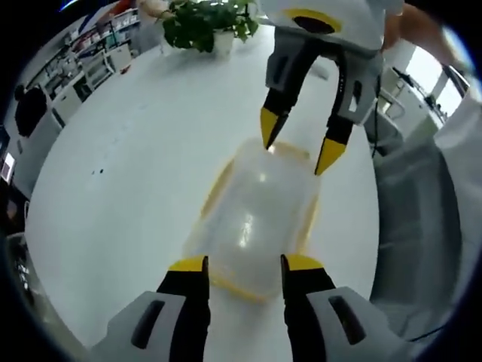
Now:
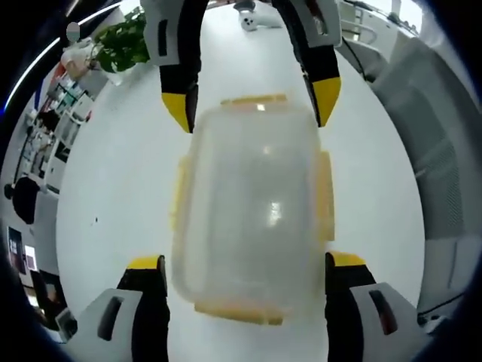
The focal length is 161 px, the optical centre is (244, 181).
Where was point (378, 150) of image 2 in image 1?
[357, 217]
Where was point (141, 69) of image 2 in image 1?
[195, 54]
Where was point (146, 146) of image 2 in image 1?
[180, 134]
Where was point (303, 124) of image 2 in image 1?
[310, 177]
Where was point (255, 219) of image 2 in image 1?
[252, 232]
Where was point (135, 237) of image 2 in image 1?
[140, 206]
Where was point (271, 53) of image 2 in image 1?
[310, 105]
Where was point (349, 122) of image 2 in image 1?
[344, 189]
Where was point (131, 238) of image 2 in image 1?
[136, 205]
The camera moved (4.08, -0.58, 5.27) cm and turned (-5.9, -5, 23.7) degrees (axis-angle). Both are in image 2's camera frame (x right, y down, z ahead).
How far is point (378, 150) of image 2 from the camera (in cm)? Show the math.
Same point in image 1: (357, 217)
Lens distortion: too large to triangulate
Estimated depth ≈ 16.2 cm
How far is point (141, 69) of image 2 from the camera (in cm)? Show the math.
Same point in image 1: (195, 54)
Lens distortion: too large to triangulate
Estimated depth ≈ 43.2 cm
